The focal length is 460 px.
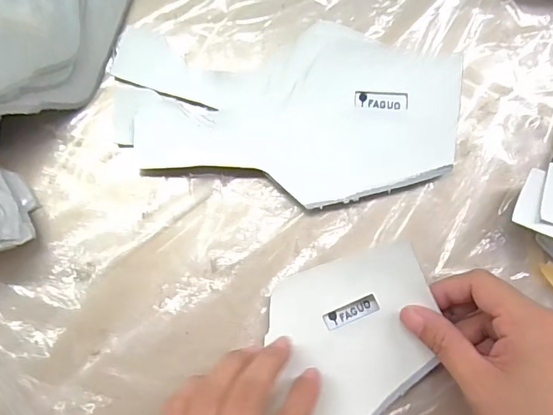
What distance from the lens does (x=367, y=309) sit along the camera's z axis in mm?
291

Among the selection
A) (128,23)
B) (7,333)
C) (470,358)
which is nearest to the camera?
(470,358)

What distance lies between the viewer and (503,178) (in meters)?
0.310

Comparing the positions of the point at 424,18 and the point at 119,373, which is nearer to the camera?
the point at 119,373

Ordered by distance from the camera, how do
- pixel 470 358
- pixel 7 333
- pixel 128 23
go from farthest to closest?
pixel 128 23
pixel 7 333
pixel 470 358

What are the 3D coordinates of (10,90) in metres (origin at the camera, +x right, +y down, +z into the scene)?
(-0.154, -0.068, 0.265)

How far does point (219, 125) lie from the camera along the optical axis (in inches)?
11.88

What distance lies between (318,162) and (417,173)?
65 mm

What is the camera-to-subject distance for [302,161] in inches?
11.78

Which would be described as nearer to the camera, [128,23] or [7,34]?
[7,34]

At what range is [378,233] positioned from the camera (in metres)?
0.304

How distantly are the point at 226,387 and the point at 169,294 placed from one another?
82mm

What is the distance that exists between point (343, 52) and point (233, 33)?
7.7 cm

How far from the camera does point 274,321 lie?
11.39 inches

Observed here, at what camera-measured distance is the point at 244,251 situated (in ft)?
0.974

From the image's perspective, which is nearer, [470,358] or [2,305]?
[470,358]

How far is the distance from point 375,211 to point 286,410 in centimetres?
13.7

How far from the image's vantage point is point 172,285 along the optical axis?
0.294 meters

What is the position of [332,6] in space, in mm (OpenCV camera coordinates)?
(39, -142, 323)

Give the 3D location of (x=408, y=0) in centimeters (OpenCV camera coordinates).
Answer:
(9.4, -14.8, 32.6)

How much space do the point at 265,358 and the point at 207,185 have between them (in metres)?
0.117

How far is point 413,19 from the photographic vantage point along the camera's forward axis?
32.4 centimetres

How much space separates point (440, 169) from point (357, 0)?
5.25 inches
